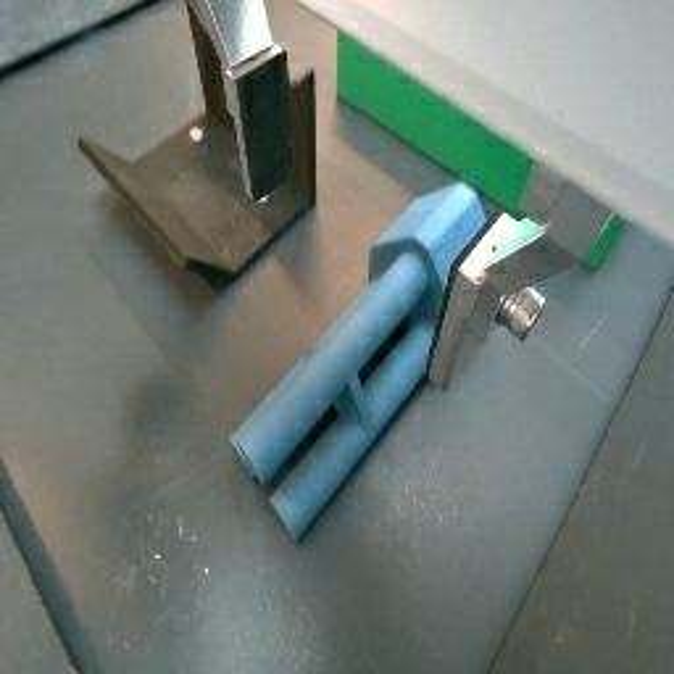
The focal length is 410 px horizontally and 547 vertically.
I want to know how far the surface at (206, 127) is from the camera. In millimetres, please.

322mm

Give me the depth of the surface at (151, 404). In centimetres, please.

22.6cm

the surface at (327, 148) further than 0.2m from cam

yes

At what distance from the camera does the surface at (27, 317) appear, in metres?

0.252m

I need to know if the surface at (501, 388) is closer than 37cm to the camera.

yes

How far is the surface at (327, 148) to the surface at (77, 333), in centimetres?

20.2cm

